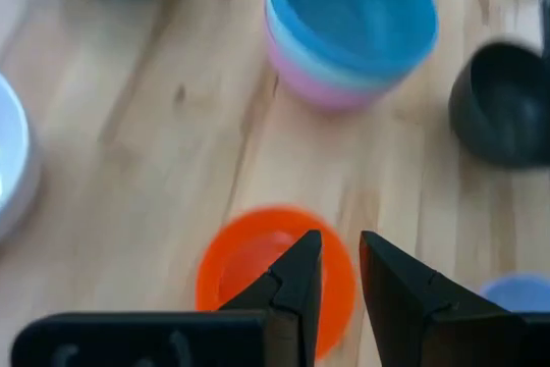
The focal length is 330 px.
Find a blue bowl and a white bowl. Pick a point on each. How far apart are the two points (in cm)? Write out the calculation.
Blue bowl: pixel (373, 36), depth: about 32.4 cm
White bowl: pixel (10, 159), depth: about 23.7 cm
Offset in the image plane: about 30.7 cm
Depth offset = 32.4 - 23.7 = 8.7 cm
Total distance = sqrt(offset in the image plane^2 + depth offset^2) = sqrt(30.7^2 + 8.7^2) = 31.9 cm
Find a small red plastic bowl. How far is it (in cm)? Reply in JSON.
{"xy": [262, 233], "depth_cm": 27.6}
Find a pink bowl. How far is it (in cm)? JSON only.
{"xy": [325, 96], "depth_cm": 28.5}
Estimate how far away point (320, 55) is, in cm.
24.9
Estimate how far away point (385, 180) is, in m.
0.342
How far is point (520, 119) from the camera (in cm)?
38.4
